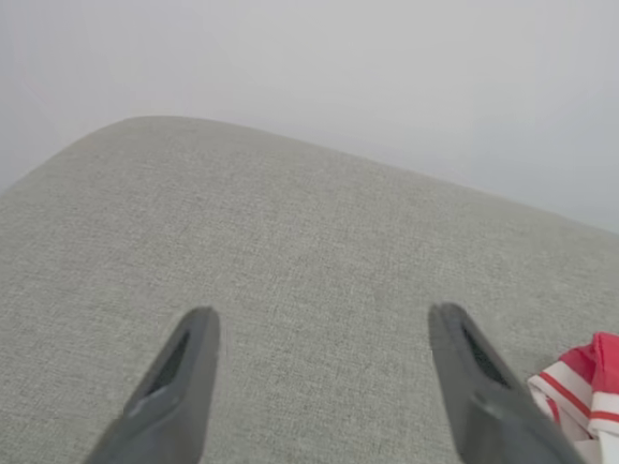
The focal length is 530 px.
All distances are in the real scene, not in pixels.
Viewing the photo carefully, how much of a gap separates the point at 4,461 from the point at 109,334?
0.070 m

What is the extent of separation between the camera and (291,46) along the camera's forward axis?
1.901 feet

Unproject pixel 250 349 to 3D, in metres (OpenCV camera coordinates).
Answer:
(-0.029, 0.058, 0.256)

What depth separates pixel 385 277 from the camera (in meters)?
0.315

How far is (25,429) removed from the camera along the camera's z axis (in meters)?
0.212

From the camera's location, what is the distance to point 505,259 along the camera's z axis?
345 millimetres

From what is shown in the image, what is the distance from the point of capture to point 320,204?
1.234 feet

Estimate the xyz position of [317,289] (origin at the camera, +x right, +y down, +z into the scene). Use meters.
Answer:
(0.004, 0.033, 0.297)

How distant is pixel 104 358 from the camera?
24.3 cm

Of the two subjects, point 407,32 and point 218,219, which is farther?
point 407,32

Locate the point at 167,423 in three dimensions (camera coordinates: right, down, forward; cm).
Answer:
(-2.1, 2.8, 7.6)

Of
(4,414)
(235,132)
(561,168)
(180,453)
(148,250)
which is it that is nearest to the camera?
(180,453)

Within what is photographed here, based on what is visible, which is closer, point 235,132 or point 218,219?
point 218,219

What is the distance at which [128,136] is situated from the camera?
1.454 feet

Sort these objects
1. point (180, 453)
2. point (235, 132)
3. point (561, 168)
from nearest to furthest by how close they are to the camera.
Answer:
point (180, 453), point (235, 132), point (561, 168)

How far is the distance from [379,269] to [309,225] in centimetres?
6.0

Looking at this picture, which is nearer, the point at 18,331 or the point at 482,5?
the point at 18,331

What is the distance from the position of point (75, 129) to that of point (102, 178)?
1.235ft

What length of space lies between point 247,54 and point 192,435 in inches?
22.20

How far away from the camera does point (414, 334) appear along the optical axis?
0.277m

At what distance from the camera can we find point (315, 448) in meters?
0.219

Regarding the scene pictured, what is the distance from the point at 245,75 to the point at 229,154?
0.212 metres

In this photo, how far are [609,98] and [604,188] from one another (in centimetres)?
10.7
